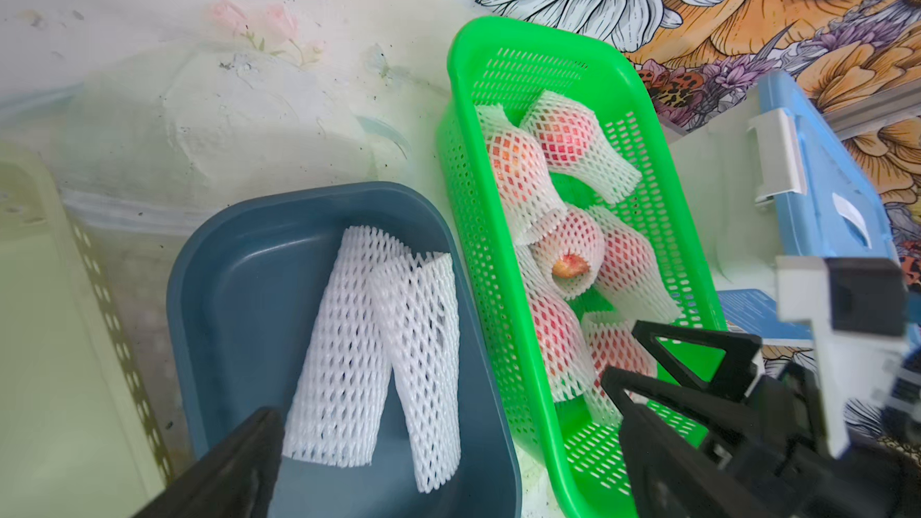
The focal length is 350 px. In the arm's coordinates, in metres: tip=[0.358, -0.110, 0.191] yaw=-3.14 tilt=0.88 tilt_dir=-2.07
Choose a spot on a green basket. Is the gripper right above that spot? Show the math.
Green basket: pixel (510, 59)
Going straight down, the gripper lands at: (334, 375)
Gap right in the image ≈ 0.125 m
Gap up in the image ≈ 0.248 m
Image right, in the arm's axes = (cos(yaw), sin(yaw)) = (cos(-3.14), sin(-3.14)) = (-1.000, -0.002)
Image up, in the arm's axes = (-sin(yaw), cos(yaw)) = (0.002, -1.000)
Move = gap right × image right + gap up × image up = 0.125 × (-1.000, -0.002) + 0.248 × (0.002, -1.000) = (-0.125, -0.248) m
Goal = tip + move = (0.358, -0.110) + (-0.125, -0.248) = (0.233, -0.358) m
Length of the move = √((-0.125)² + (-0.248)²) = 0.278 m
Lined up (within 0.02 m)? 0.278 ≥ 0.02, so no
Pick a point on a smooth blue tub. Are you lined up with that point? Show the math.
Smooth blue tub: pixel (253, 266)
Going straight down, the gripper lands at: (334, 375)
Gap right in the image ≈ -0.053 m
Gap up in the image ≈ 0.065 m
Image right, in the arm's axes = (cos(yaw), sin(yaw)) = (cos(-3.14), sin(-3.14)) = (-1.000, -0.002)
Image up, in the arm's axes = (-sin(yaw), cos(yaw)) = (0.002, -1.000)
Move = gap right × image right + gap up × image up = -0.053 × (-1.000, -0.002) + 0.065 × (0.002, -1.000) = (0.053, -0.065) m
Goal = tip + move = (0.358, -0.110) + (0.053, -0.065) = (0.411, -0.175) m
Length of the move = √(0.053² + (-0.065)²) = 0.084 m
Lined up (within 0.02 m)? 0.084 ≥ 0.02, so no
